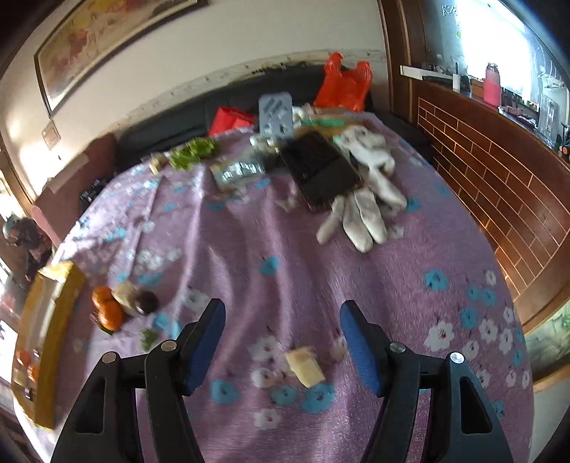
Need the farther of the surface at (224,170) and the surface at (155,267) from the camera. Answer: surface at (224,170)
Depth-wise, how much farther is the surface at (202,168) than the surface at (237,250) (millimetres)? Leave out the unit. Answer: 163
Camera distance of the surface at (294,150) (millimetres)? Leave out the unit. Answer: 322
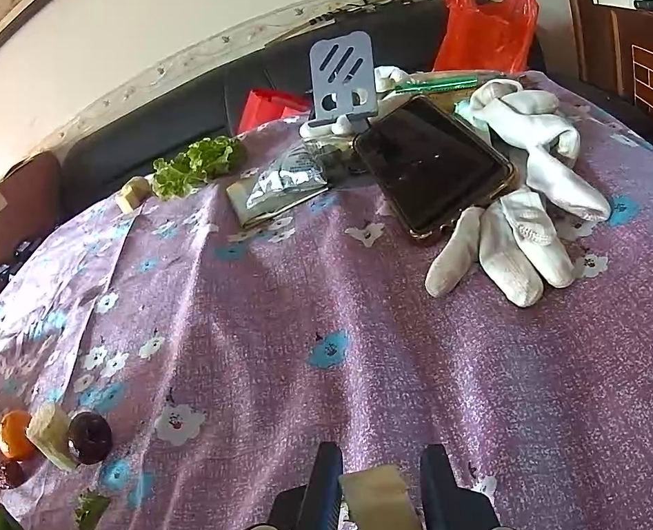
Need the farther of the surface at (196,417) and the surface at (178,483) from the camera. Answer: surface at (196,417)
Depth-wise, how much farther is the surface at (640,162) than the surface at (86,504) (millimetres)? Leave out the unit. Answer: 53
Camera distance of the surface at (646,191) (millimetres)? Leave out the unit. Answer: 195
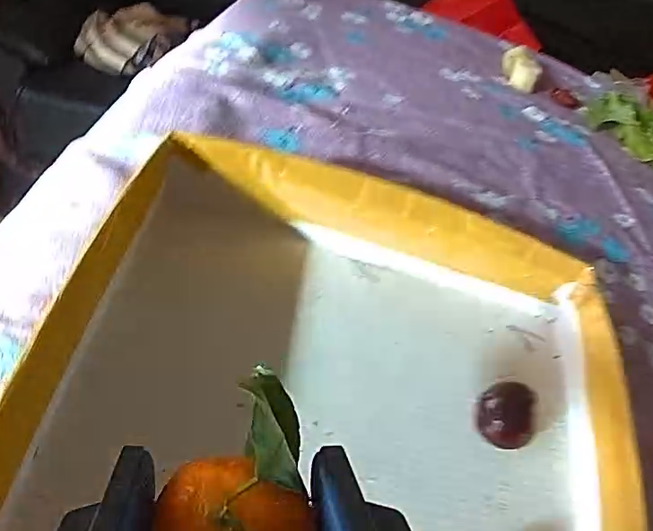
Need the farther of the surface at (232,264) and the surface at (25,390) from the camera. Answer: surface at (232,264)
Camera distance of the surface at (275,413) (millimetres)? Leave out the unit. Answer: 116
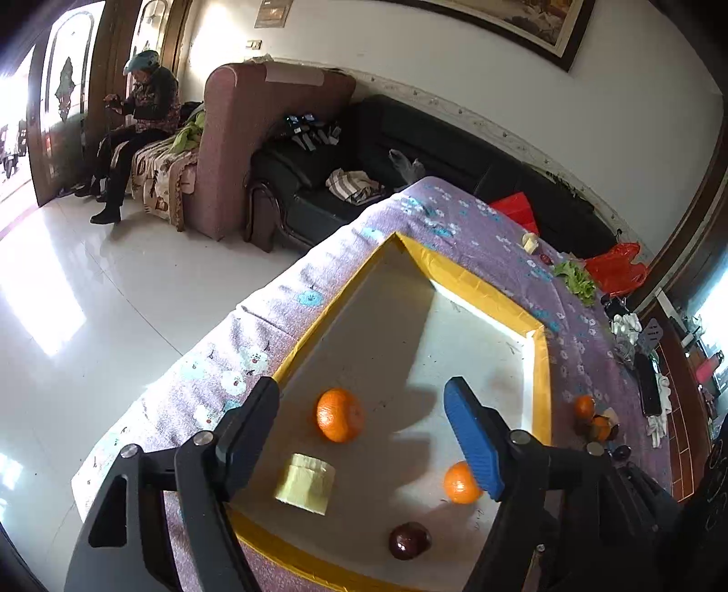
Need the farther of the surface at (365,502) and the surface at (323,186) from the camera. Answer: surface at (323,186)
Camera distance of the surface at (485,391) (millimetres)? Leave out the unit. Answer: 256
